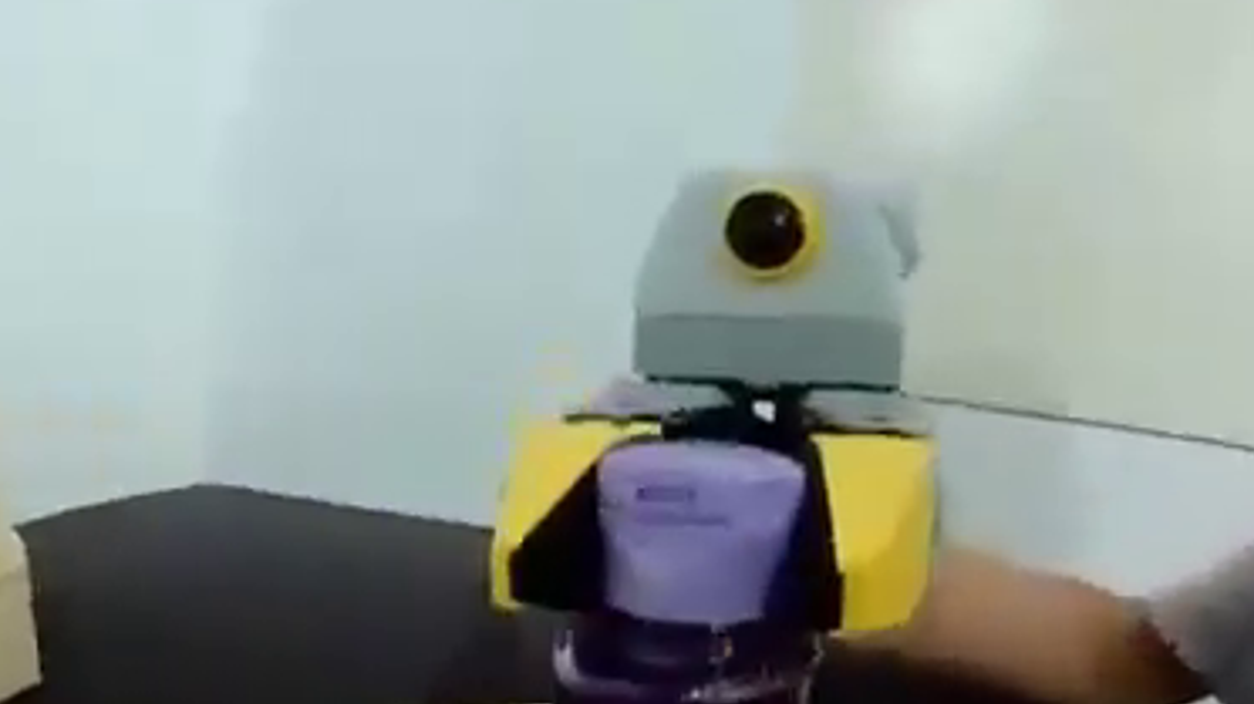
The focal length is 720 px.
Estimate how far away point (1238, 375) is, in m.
0.50
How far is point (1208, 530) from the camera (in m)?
0.51
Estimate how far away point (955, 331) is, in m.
0.53
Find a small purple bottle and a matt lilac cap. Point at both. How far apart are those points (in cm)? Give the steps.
Small purple bottle: pixel (679, 685), depth ≈ 7.8 cm
Matt lilac cap: pixel (692, 510), depth ≈ 8.0 cm
Offset across the image ≈ 2.0 cm
Depth offset = 8.0 - 7.8 = 0.2 cm
Total distance = √(offset across the image² + depth offset²) = √(2.0² + 0.2²) = 2.0 cm
